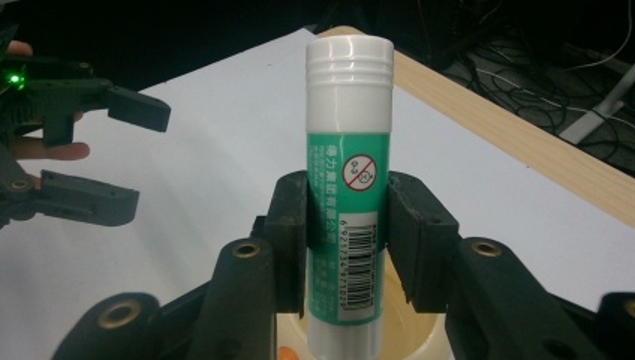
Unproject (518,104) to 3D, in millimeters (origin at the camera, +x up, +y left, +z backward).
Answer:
(309, -832, -1332)

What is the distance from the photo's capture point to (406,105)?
0.410 meters

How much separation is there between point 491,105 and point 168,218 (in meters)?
0.423

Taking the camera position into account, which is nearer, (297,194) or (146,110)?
(297,194)

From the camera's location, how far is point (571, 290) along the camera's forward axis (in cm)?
25.9

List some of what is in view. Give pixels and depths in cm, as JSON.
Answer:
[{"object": "glue stick", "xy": [348, 186], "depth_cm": 8.7}]

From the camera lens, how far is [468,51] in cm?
157.2

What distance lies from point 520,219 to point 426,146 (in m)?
0.119

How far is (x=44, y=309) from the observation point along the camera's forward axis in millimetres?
256

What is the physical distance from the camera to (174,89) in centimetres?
44.0

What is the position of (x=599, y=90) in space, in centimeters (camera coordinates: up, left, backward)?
(37.6, -120.1, -137.2)

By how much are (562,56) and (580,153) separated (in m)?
1.539

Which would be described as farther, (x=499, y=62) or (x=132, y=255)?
(x=499, y=62)

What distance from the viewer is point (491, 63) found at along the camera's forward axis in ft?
4.975

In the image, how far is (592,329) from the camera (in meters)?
0.058

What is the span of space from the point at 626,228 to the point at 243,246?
1.226 ft

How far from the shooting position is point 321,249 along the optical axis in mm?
92

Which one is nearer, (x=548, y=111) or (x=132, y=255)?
(x=132, y=255)
